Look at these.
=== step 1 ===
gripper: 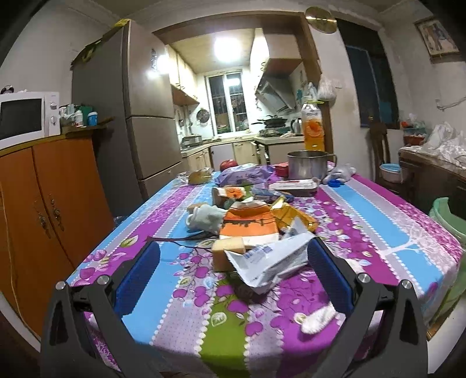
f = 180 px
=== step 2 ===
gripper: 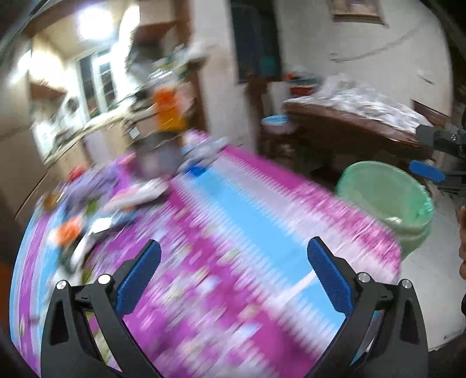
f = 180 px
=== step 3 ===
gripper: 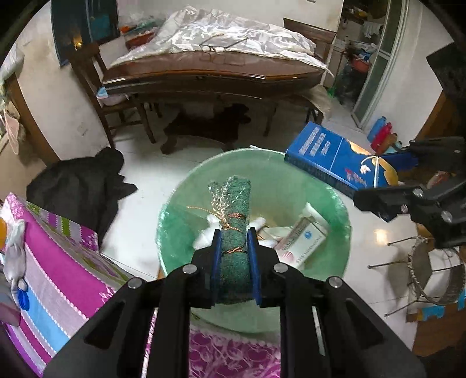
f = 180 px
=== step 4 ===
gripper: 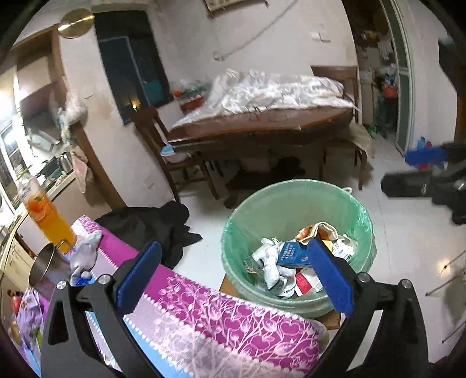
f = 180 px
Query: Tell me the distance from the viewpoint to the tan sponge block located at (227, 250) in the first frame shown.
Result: 0.226 m.
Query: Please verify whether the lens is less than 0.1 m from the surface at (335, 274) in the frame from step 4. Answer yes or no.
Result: Yes.
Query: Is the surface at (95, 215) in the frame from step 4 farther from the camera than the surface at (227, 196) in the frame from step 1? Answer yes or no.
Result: Yes.
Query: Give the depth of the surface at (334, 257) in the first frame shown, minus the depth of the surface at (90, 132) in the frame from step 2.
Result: -1.929 m.
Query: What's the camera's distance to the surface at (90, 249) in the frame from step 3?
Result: 0.521 m.
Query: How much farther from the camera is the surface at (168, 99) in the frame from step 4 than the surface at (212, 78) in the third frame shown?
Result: 1.343 m.
